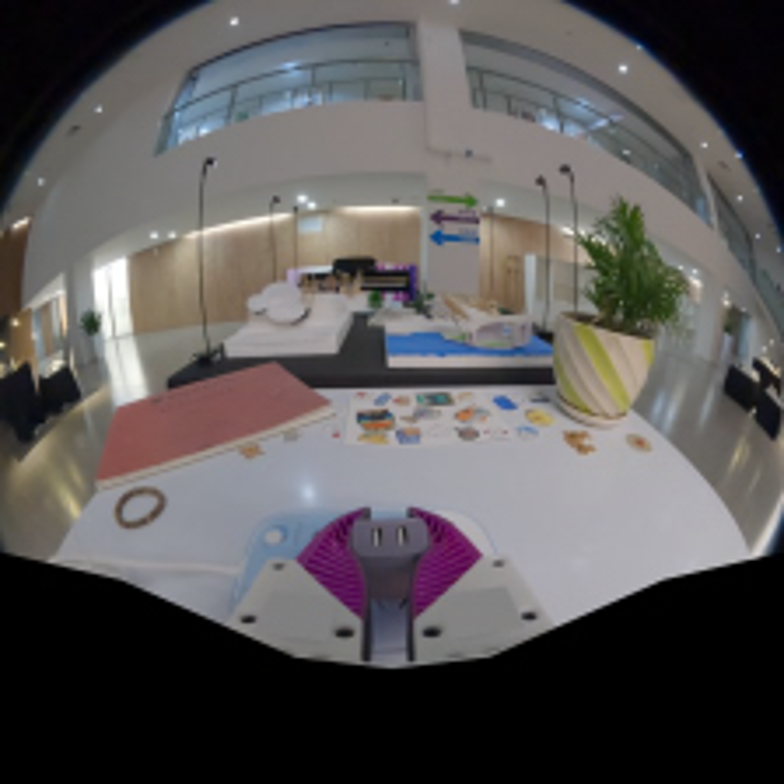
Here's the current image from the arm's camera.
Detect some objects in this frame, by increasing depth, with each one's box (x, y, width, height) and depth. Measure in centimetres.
- potted green plant: [553, 196, 137, 231]; 33.8 cm
- red book: [98, 364, 234, 126]; 35.2 cm
- small brown sticker: [564, 430, 31, 25]; 37.0 cm
- sticker sheet: [346, 388, 172, 60]; 43.3 cm
- black desk lamp: [192, 158, 32, 206]; 74.3 cm
- white architectural model: [224, 284, 130, 73]; 83.3 cm
- potted green plant: [368, 290, 17, 22]; 119.6 cm
- black chair: [332, 256, 46, 20]; 362.4 cm

